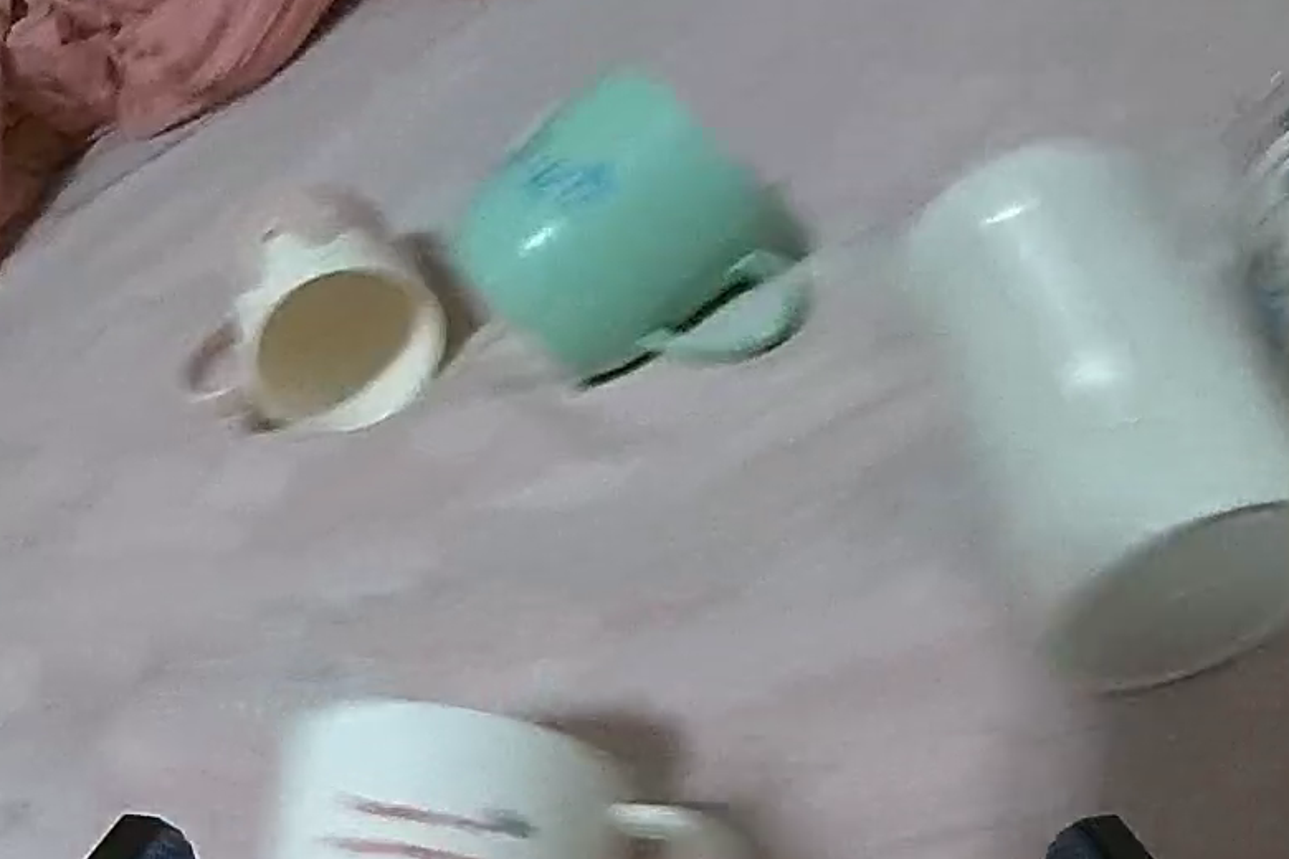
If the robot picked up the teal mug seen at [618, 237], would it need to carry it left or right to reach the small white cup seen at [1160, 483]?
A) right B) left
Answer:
A
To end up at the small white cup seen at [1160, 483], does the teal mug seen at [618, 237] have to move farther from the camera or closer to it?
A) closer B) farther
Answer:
A
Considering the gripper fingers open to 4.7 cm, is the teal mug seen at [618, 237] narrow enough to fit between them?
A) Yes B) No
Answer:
B
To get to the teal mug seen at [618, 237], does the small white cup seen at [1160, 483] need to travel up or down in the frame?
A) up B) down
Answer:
A
